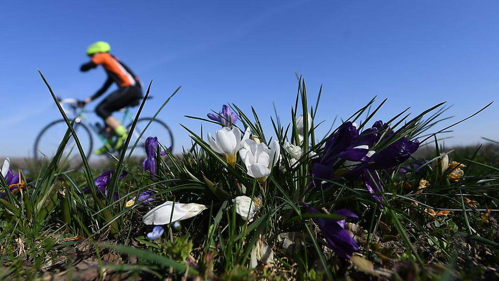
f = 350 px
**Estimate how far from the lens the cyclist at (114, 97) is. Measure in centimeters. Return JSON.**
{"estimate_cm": 400}

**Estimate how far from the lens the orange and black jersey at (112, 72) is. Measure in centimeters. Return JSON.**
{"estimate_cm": 405}

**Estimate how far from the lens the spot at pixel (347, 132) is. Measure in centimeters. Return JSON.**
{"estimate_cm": 112}

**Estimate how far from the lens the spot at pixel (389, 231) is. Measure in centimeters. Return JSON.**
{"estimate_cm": 117}

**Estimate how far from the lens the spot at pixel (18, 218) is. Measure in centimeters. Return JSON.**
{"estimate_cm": 120}

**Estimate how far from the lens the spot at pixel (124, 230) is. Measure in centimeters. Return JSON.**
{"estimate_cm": 119}

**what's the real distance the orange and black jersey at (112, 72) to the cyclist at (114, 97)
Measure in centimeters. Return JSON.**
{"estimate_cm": 30}

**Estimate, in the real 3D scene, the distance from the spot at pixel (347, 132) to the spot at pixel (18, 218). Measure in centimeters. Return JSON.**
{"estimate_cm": 115}

